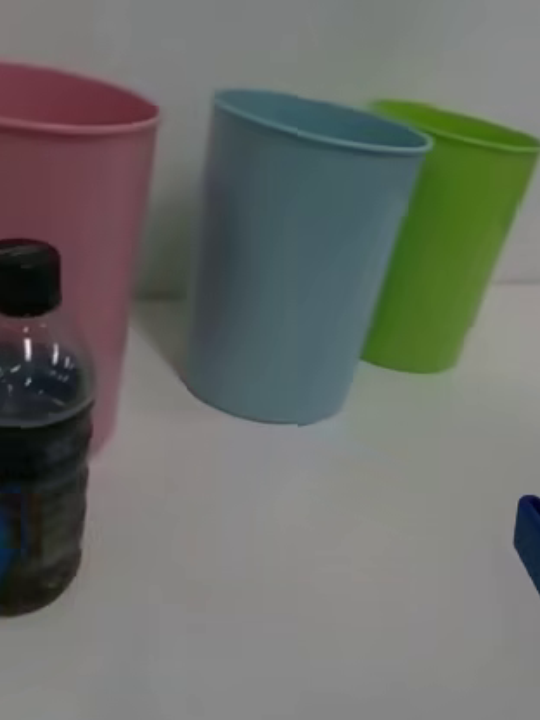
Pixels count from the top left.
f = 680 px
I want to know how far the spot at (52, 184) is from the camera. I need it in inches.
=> Maybe 12.8 inches.
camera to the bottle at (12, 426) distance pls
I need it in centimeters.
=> 27.9 centimeters or so.
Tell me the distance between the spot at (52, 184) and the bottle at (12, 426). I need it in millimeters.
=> I get 122 millimeters.
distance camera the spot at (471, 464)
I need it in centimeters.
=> It's roughly 53.3 centimeters from the lens.
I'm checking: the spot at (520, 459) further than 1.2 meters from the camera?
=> no
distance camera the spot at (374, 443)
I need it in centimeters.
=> Depth: 53.4 centimeters.
